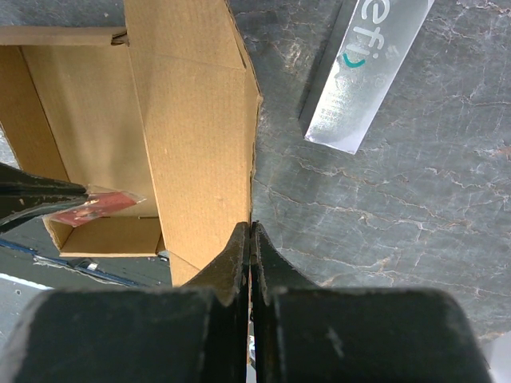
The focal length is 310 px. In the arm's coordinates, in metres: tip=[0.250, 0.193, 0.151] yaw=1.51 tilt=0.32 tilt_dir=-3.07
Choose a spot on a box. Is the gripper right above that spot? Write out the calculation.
Box: at (146, 111)
Going straight down, the gripper lands at: (252, 188)
Gap right in the picture ≈ -0.070 m
Gap up in the picture ≈ 0.032 m
Picture right, in the arm's axes = (cos(yaw), sin(yaw)) = (cos(1.51), sin(1.51)) = (0.061, 0.998)
Picture up, in the arm's axes = (-sin(yaw), cos(yaw)) = (-0.998, 0.061)
Move = gap right × picture right + gap up × picture up = -0.070 × (0.061, 0.998) + 0.032 × (-0.998, 0.061) = (-0.036, -0.068) m
Target = tip + move = (0.250, 0.193) + (-0.036, -0.068) = (0.214, 0.125) m
Distance to move = √((-0.036)² + (-0.068)²) = 0.077 m
Lined up (within 0.02 m)? 0.077 ≥ 0.02, so no
